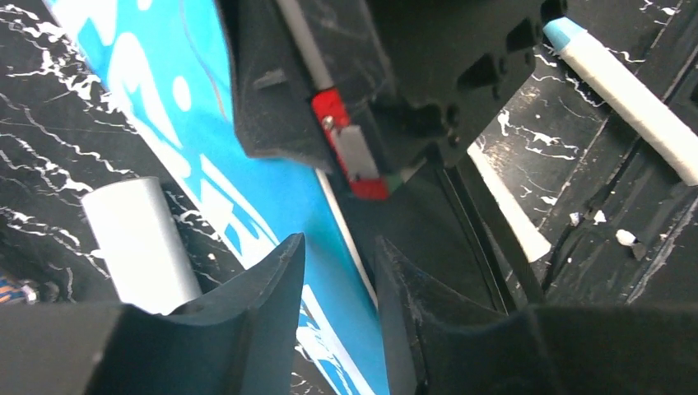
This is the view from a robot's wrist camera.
**Question:** Find the depth of point 672,43. (Unit: cm) Tell me briefly.
**Answer:** 30.8 cm or so.

**Question:** What's the distance to point 125,141 from the camera position, in cm? Tell me briefly.
**Answer:** 36.2 cm.

**Question:** Camera distance of point 16,258, in cm? Tell me briefly.
**Answer:** About 37.2 cm from the camera.

**Question:** Which is nearer in depth, point 253,341 or point 157,248? Tell me briefly.
**Answer:** It looks like point 253,341 is nearer.

